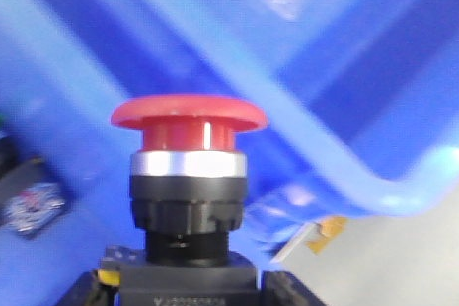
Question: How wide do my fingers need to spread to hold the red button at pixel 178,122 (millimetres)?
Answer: 12mm or so.

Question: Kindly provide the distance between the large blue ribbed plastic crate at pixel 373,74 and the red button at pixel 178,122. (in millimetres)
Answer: It comes to 349mm.

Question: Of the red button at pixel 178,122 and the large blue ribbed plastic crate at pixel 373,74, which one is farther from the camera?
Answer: The large blue ribbed plastic crate lies farther out.

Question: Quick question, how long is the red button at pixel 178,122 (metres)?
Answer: Around 0.03m long.

